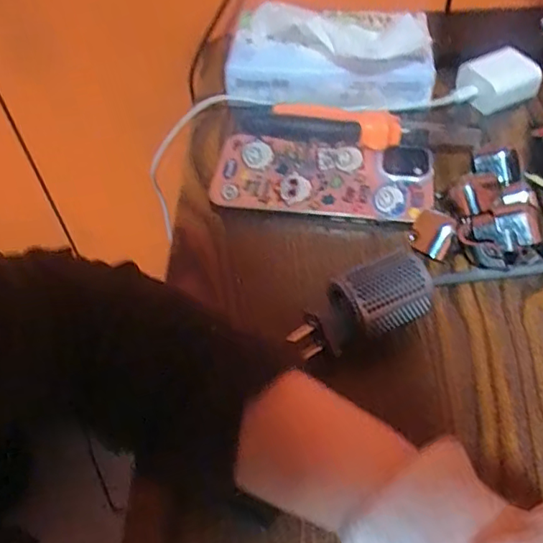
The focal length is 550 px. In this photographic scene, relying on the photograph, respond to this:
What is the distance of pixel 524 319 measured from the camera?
0.31m

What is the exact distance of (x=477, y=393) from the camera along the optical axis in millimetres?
282

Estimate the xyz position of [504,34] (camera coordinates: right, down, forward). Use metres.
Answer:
(0.185, -0.189, 0.440)

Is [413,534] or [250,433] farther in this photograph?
[250,433]

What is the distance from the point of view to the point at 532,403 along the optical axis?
0.915 ft

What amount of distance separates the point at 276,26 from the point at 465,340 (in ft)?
0.81

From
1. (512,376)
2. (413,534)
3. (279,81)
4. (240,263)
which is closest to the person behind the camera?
(413,534)

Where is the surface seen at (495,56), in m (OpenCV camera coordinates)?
(0.158, -0.152, 0.392)

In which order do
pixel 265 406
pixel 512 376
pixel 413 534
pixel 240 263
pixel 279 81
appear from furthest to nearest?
pixel 279 81 > pixel 240 263 > pixel 512 376 > pixel 265 406 > pixel 413 534

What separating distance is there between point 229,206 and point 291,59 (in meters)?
0.12

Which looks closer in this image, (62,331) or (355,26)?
(62,331)

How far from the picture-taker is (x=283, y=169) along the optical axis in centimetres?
37.2

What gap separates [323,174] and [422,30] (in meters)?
0.12

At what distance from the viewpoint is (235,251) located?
35.4 centimetres

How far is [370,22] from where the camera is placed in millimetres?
397

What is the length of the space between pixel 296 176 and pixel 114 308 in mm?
147

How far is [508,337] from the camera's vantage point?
0.30 meters

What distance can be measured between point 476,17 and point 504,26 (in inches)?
0.91

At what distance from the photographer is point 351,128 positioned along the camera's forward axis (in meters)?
0.37

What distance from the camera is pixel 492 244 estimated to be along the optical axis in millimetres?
314

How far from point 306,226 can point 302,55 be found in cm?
13.0

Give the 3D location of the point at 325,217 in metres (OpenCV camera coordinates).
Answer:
(0.034, -0.035, 0.352)

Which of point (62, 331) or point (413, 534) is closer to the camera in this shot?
point (413, 534)
